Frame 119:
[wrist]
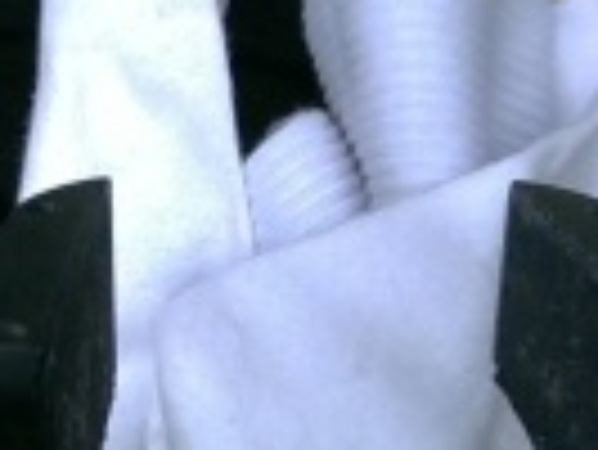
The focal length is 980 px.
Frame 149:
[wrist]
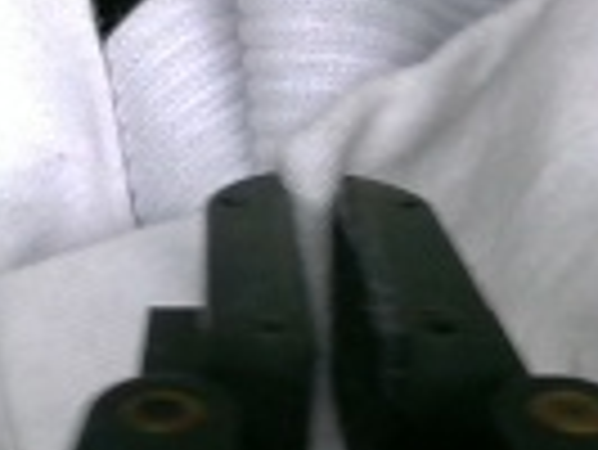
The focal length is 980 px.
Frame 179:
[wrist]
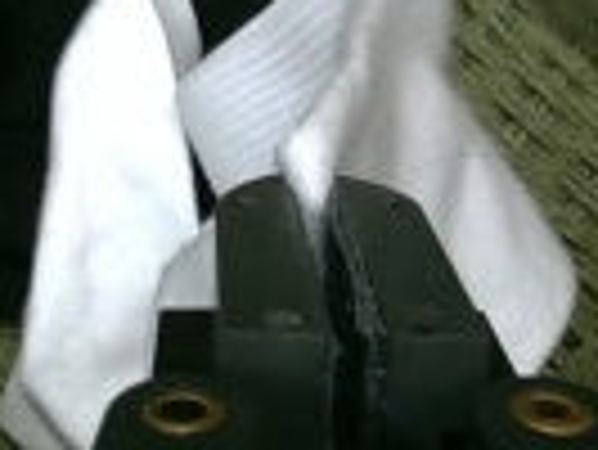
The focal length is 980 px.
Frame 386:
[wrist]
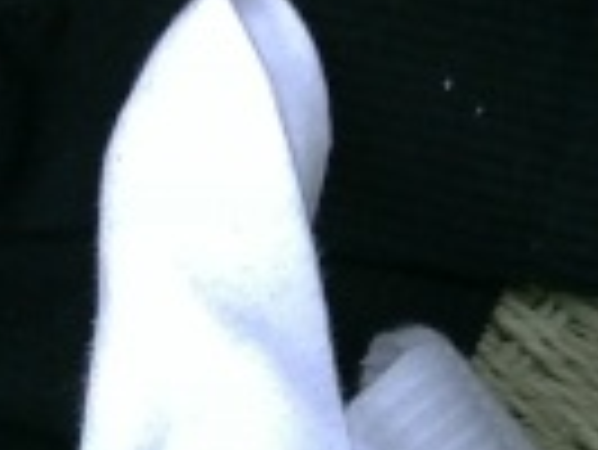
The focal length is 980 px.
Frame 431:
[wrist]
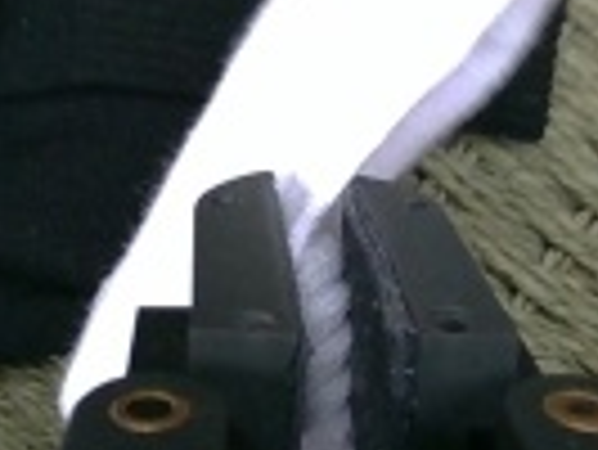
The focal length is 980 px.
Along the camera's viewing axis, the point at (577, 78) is 7.9 inches out.
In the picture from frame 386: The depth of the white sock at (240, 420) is 5.9 inches.
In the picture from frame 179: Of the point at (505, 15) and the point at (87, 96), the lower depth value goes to the point at (87, 96).
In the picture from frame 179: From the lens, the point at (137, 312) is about 9.6 inches away.
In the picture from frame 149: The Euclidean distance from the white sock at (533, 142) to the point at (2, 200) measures 2.4 inches.
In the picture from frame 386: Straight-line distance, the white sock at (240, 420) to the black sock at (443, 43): 2.9 inches.
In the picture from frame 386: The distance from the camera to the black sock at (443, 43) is 6.7 inches.
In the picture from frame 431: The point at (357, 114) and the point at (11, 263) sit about 3.5 inches from each other.
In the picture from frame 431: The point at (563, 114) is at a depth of 7.9 inches.
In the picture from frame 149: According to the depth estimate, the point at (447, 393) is 3.0 inches from the camera.
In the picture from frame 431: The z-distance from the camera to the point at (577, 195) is 7.9 inches.
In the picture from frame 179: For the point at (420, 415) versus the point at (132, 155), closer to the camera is the point at (420, 415).
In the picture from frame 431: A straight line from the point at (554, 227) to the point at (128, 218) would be 3.4 inches long.
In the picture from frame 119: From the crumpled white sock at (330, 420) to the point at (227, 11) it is 3.4 inches.
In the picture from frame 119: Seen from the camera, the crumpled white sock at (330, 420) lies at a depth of 6.3 inches.
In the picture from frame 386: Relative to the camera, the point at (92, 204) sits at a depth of 6.9 inches.
